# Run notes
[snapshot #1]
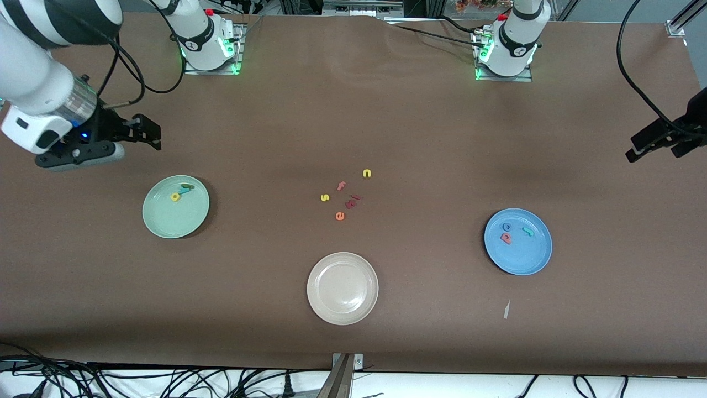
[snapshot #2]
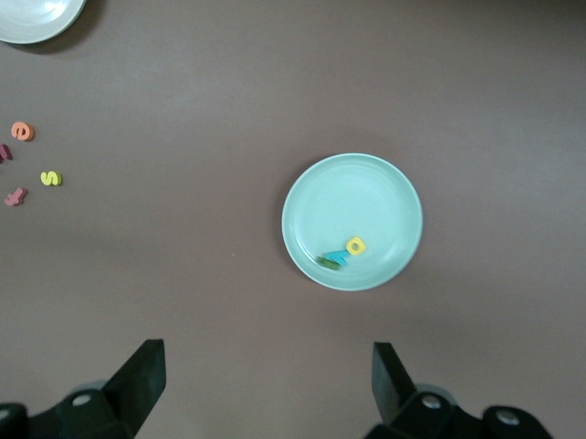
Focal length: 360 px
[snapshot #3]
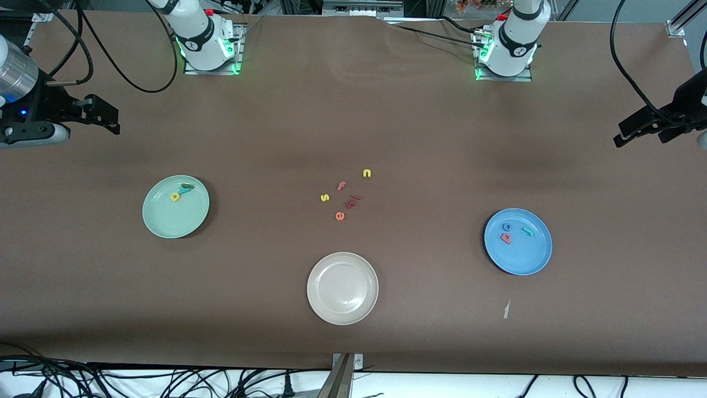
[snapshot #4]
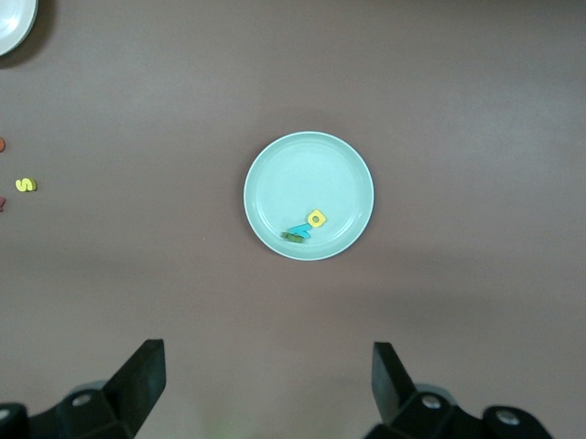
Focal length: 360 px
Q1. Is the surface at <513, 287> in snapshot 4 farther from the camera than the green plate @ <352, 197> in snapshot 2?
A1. yes

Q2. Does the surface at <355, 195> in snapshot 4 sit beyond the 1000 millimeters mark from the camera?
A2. no

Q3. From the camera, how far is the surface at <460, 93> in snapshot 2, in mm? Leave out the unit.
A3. 494

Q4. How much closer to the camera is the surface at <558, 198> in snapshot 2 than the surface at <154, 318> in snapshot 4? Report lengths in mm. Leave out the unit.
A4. 85

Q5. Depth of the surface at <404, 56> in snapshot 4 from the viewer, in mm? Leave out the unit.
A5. 527

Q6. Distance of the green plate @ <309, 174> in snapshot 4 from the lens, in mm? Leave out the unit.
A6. 553

